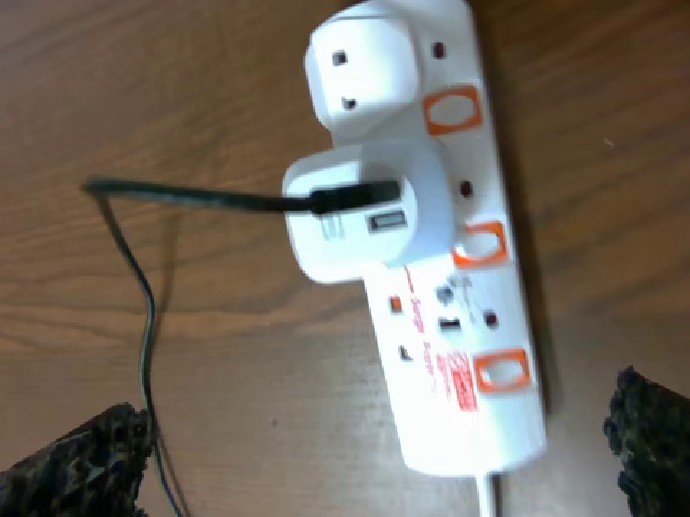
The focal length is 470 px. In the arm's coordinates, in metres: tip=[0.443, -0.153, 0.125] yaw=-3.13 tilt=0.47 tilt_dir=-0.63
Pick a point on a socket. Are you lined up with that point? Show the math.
Socket: pixel (463, 362)
Going straight down, the gripper lands at: (457, 303)
Error right in the picture: about 0.004 m
Error up in the picture: about -0.026 m
Picture right, in the arm's axes = (cos(yaw), sin(yaw)) = (cos(-3.13), sin(-3.13)) = (-1.000, -0.012)
Picture up, in the arm's axes = (-sin(yaw), cos(yaw)) = (0.012, -1.000)
Move = error right * picture right + error up * picture up = 0.004 * (-1.000, -0.012) + (-0.026) * (0.012, -1.000) = (-0.004, 0.026) m
New position = tip + move = (0.443, -0.153) + (-0.004, 0.026) = (0.439, -0.127) m
Distance to move = sqrt((-0.004)^2 + 0.026^2) = 0.026 m
Lined up (within 0.02 m)? 0.026 >= 0.02, so no
